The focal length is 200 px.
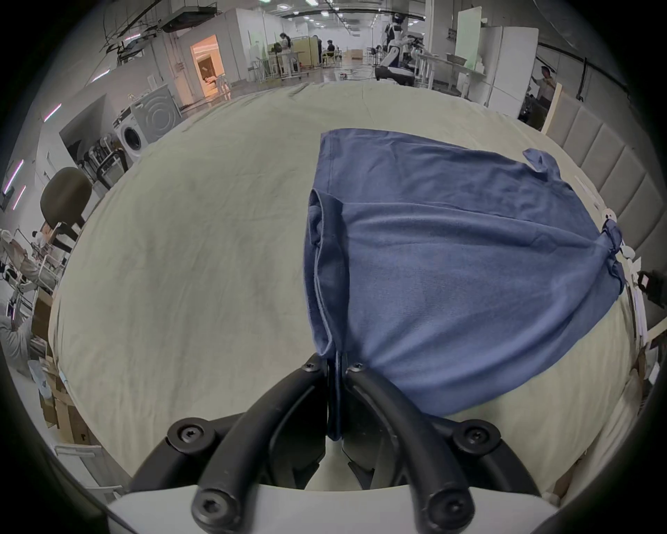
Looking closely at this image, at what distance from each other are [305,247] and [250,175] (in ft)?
0.49

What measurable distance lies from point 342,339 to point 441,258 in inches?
3.85

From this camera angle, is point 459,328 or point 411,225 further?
point 411,225

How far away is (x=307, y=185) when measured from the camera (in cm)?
20.1

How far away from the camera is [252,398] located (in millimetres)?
107

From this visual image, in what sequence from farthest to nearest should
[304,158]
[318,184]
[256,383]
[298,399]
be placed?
[304,158]
[318,184]
[256,383]
[298,399]

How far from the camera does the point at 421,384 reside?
109 millimetres

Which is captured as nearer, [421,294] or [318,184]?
[421,294]

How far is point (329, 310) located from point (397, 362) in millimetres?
57

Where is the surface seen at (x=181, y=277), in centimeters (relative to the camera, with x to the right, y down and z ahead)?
(-14.6, 1.0, 15.4)

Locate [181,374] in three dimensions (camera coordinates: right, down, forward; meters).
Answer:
(-0.121, 0.085, 0.111)

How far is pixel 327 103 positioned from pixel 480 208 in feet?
1.38

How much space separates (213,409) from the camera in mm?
100

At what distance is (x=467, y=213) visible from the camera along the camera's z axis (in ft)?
0.51

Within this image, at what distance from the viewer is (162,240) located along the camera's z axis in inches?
7.16

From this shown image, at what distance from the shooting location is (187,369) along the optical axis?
11.4 centimetres

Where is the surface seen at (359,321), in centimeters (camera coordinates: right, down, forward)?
(1.7, 3.6, 13.0)

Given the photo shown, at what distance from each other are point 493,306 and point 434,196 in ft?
0.40

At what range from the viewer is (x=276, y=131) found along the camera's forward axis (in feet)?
0.95

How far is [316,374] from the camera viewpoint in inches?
3.20

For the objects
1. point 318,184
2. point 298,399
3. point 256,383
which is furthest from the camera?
point 318,184

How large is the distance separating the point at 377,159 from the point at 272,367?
0.24 meters
